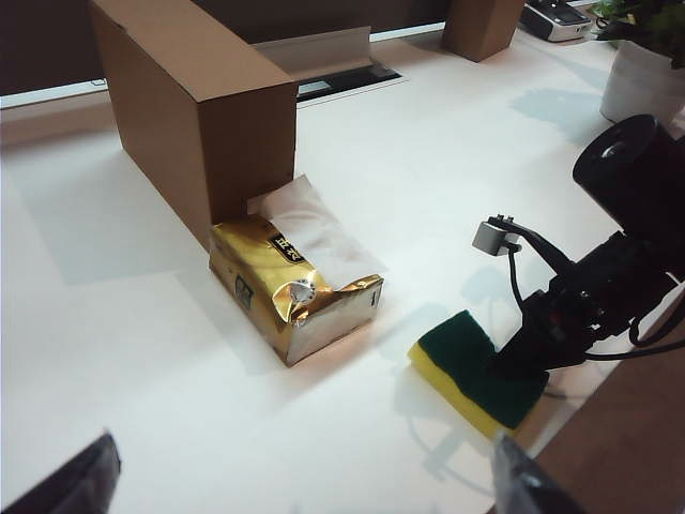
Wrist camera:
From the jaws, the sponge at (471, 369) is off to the right as seen in the photo.
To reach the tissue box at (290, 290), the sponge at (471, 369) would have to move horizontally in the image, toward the left.
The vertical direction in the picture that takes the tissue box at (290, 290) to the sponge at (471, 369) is down.
